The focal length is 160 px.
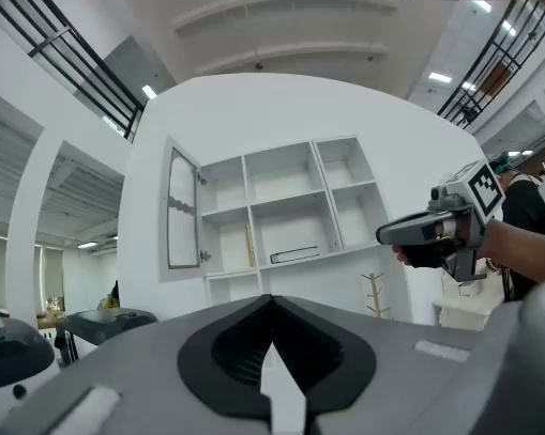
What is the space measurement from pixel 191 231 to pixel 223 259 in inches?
13.88

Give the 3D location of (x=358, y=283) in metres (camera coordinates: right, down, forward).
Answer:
(0.514, 0.396, 0.860)

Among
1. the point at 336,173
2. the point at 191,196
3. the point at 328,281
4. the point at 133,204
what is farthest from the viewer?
the point at 133,204

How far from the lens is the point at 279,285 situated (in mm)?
914

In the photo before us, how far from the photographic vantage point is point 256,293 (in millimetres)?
920

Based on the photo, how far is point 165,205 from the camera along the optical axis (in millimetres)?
566

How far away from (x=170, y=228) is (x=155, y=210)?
80.2 cm

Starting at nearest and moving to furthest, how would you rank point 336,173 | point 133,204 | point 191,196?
point 191,196 < point 336,173 < point 133,204

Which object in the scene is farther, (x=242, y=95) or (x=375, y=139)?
(x=242, y=95)

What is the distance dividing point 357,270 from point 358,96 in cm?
149.2

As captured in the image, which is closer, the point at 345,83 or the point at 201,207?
the point at 201,207

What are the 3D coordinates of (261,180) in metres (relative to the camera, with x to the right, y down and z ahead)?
(-0.073, -0.259, 1.095)

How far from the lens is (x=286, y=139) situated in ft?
3.731

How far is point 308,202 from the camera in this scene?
2.962ft

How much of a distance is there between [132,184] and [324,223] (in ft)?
5.742

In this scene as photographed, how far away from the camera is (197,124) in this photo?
51.40 inches

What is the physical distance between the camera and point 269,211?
92.1cm

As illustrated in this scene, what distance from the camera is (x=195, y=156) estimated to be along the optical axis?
120.8 centimetres

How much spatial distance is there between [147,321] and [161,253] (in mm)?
586

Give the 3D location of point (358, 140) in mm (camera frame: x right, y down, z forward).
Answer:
(499, -454, 834)

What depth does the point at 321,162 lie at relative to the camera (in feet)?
2.696

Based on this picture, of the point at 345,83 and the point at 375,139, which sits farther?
the point at 345,83

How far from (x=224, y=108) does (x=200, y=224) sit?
1.177 meters
